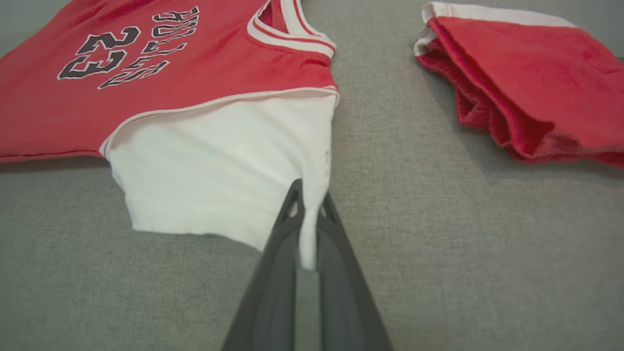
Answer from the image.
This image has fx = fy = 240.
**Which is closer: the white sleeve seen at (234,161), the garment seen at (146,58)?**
The white sleeve

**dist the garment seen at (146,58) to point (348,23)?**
~204 mm

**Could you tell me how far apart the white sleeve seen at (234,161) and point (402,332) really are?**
~140 mm

